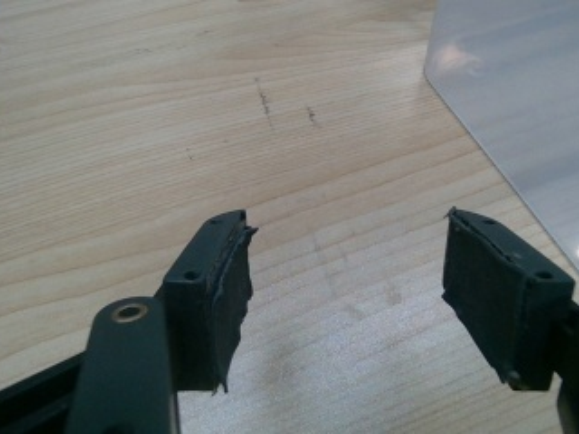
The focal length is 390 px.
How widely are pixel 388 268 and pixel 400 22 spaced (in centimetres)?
16.4

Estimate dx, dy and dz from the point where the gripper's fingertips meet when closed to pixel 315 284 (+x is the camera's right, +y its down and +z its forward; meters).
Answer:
(-0.004, 0.025, 0.042)

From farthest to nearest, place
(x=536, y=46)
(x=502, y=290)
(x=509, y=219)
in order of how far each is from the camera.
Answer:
(x=536, y=46), (x=509, y=219), (x=502, y=290)

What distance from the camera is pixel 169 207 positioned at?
0.179 m

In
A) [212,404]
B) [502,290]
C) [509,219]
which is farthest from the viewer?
[509,219]

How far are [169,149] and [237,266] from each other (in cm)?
12.7

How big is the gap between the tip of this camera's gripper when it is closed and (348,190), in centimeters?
6.6

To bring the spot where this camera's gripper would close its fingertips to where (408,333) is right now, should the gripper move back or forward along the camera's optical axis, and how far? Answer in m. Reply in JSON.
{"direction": "forward", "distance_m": 0.028}

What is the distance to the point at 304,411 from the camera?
0.426 ft

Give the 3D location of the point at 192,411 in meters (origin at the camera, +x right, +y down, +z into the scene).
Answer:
(-0.032, 0.066, 0.133)

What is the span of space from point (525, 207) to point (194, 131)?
0.521 feet

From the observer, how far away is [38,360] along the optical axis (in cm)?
14.7

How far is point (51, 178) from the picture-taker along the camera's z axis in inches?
7.64

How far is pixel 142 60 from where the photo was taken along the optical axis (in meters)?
0.236

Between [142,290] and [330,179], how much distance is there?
0.092 metres

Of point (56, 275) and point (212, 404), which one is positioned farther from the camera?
point (56, 275)

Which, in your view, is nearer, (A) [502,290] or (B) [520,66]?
(A) [502,290]

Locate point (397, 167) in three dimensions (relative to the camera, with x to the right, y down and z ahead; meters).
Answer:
(0.050, -0.023, 0.179)

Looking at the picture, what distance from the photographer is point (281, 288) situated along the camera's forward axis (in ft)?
0.503

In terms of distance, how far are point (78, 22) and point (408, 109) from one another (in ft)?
0.730

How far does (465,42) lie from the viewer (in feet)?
0.607

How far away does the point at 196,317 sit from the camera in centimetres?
7.1

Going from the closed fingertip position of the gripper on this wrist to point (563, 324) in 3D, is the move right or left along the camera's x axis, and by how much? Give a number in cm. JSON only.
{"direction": "right", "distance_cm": 3.5}

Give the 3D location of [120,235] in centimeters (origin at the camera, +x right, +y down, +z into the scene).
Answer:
(-7.3, 0.8, 17.3)

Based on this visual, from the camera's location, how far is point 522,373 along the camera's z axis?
0.243ft

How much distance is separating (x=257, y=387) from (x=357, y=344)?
3.8 centimetres

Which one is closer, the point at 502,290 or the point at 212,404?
the point at 502,290
